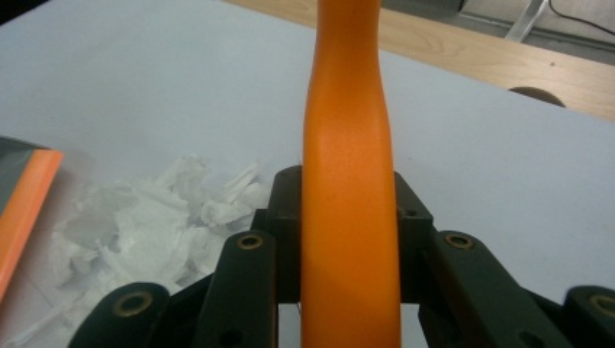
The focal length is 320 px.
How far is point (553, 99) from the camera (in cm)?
24.4
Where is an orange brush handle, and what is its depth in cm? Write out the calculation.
Location: (348, 222)
Edge pixels: (303, 173), (392, 173)
Apparent size = 392 - 303 = 89 px
Real size ≈ 2.2 cm
Distance from the camera = focal length * real size / apparent size = 320 * 2.2 / 89 = 7.9 cm
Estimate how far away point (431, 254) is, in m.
0.072
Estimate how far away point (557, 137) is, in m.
0.209
